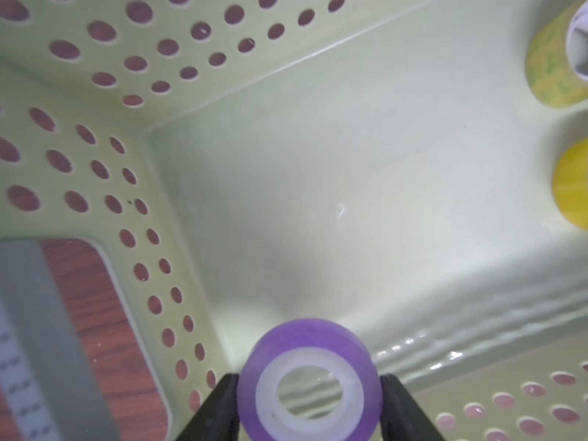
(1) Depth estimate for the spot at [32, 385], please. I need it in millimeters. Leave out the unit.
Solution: 164
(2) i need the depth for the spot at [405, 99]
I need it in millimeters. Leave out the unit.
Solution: 136
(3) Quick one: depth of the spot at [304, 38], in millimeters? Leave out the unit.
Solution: 133
